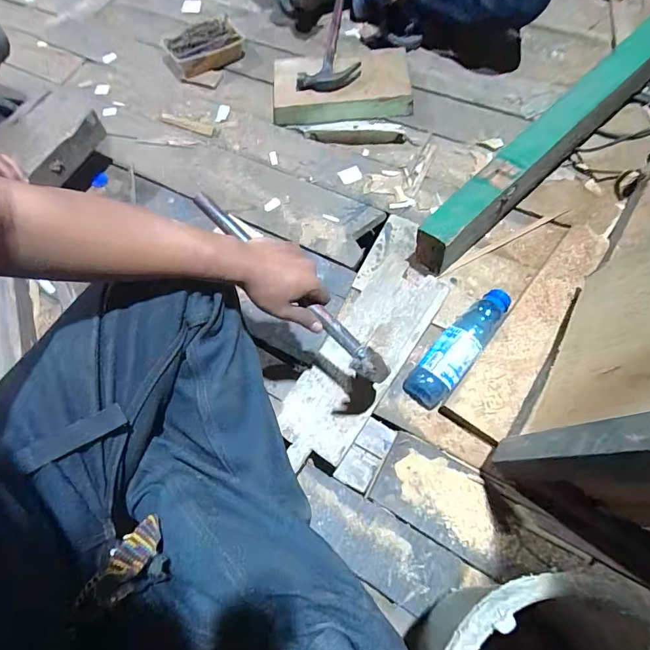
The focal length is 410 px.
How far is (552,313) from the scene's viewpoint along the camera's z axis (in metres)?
0.663

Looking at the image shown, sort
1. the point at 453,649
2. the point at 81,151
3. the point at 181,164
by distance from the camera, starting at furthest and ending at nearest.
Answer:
the point at 181,164, the point at 81,151, the point at 453,649

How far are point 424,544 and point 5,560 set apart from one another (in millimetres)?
501

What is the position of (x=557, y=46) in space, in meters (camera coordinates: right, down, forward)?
(0.484, -0.586, 0.902)

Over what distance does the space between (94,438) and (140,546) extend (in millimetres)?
118

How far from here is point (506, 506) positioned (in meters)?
0.612

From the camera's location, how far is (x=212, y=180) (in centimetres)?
82.1

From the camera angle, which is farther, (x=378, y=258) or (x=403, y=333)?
(x=378, y=258)

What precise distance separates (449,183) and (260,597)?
72.9cm

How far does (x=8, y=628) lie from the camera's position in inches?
13.78

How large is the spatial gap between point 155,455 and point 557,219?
76.0 centimetres

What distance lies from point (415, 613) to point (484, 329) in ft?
1.336

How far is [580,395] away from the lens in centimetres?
49.5

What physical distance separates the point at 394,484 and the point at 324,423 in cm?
14.2

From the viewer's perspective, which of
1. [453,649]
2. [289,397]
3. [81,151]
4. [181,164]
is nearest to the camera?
[453,649]

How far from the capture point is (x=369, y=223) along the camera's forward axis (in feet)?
2.564

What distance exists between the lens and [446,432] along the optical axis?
25.40 inches

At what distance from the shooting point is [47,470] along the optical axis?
1.299 feet

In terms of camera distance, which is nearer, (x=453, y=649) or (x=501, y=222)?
(x=453, y=649)

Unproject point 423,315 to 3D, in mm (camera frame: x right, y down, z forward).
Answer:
(149, -16, 651)

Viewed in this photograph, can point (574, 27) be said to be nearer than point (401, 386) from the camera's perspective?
No

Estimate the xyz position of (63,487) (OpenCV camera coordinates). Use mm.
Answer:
(-266, 165, 400)

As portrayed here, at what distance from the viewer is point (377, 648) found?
0.368 m
